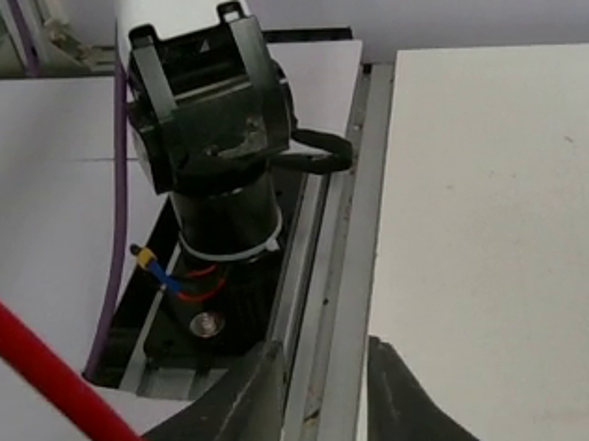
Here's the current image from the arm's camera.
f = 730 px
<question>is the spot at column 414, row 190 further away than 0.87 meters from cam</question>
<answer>no</answer>
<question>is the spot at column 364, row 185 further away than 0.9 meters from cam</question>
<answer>no</answer>
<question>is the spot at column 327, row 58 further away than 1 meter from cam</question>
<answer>no</answer>
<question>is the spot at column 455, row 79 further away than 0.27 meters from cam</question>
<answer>yes</answer>
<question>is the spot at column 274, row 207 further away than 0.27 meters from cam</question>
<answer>yes</answer>
